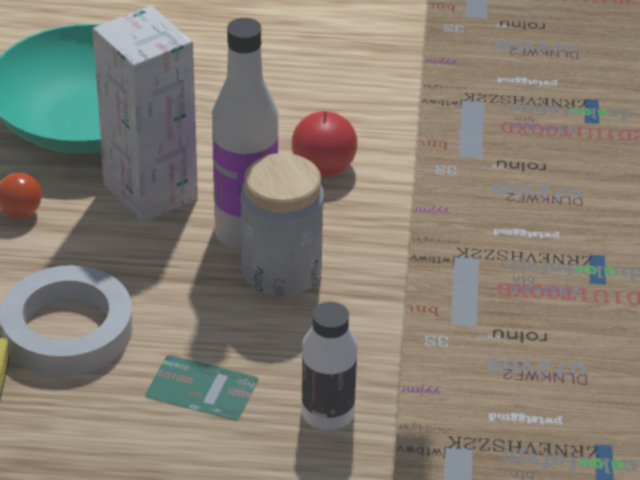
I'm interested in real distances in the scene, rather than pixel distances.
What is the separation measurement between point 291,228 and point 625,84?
65.02 inches

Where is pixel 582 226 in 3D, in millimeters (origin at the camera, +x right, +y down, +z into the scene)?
(402, -21, 2964)

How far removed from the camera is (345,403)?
5.310 ft

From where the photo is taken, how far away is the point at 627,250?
9.594 ft

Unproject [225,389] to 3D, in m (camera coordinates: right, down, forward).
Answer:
(-0.081, 0.129, 1.666)

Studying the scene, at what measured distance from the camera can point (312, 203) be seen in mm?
1698

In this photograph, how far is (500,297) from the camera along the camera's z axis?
2.842 metres

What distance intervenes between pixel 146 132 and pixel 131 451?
312 millimetres

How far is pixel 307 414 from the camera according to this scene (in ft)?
5.357

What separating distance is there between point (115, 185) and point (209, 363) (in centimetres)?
24.3

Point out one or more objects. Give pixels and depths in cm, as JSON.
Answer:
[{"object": "jar", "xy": [282, 224], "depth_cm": 169.0}, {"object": "ball", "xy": [19, 195], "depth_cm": 180.0}]

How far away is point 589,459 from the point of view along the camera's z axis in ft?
8.550

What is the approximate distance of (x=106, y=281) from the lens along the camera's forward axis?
5.679 ft

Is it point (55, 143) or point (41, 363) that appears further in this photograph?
point (55, 143)

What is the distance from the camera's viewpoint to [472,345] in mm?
2765

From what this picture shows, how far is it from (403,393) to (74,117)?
2.952ft

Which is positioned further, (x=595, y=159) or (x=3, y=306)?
(x=595, y=159)

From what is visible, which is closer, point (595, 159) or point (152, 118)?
point (152, 118)
